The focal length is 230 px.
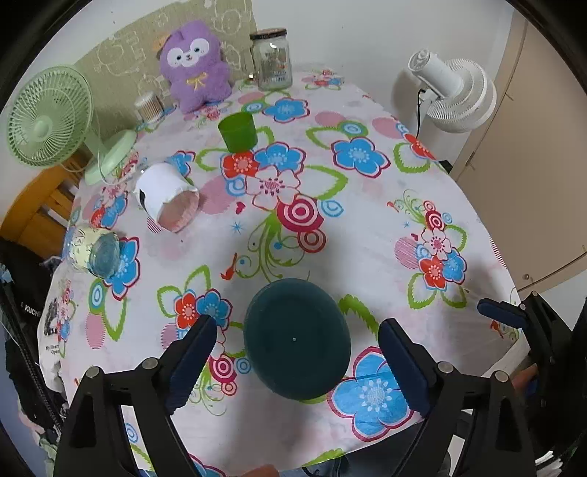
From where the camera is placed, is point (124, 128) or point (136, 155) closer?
point (136, 155)

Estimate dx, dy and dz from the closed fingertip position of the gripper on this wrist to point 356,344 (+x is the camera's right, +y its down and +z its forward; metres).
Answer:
(0.057, 0.048, 0.064)

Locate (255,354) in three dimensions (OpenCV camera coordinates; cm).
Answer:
(-2.0, 4.8, 10.0)

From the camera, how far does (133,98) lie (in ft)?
1.139

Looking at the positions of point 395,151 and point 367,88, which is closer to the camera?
point 395,151

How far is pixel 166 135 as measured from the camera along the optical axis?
1.185 ft

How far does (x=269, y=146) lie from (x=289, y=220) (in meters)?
0.138

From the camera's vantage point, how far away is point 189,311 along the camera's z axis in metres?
0.219

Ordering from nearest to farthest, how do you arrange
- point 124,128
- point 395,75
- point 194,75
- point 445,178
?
point 445,178, point 194,75, point 124,128, point 395,75

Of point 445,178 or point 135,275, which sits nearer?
point 135,275

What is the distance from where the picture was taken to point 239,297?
22.2 centimetres

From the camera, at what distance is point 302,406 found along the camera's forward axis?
0.576 ft

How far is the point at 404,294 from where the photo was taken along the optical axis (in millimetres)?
208

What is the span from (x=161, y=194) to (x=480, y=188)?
1.401m

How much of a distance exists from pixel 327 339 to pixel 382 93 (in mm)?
832

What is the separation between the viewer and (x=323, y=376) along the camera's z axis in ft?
0.308

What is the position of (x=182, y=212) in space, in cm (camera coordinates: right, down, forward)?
(-13.4, -5.2, 24.1)

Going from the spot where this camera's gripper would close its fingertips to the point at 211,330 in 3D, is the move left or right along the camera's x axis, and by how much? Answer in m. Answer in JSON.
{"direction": "left", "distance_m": 0.043}

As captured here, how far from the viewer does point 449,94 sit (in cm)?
41.3

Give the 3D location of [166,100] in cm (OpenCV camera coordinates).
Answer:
(-33.1, -39.8, 40.5)

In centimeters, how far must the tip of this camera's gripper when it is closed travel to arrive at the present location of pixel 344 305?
9.4

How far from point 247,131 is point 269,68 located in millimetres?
201

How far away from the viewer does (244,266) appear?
23.4cm

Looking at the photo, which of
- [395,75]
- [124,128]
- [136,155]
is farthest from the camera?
[395,75]

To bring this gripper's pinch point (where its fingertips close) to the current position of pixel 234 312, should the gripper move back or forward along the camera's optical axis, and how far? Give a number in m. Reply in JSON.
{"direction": "forward", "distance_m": 0.085}

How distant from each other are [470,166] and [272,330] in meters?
1.407

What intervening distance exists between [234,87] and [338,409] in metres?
0.629
